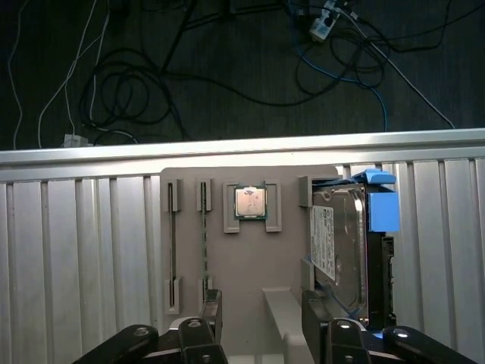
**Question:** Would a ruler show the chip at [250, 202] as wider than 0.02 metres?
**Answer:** yes

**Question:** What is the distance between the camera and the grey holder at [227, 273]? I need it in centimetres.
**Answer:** 34.3 centimetres

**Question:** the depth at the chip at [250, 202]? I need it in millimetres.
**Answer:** 335 millimetres

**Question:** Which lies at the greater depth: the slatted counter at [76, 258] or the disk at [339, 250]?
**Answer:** the slatted counter

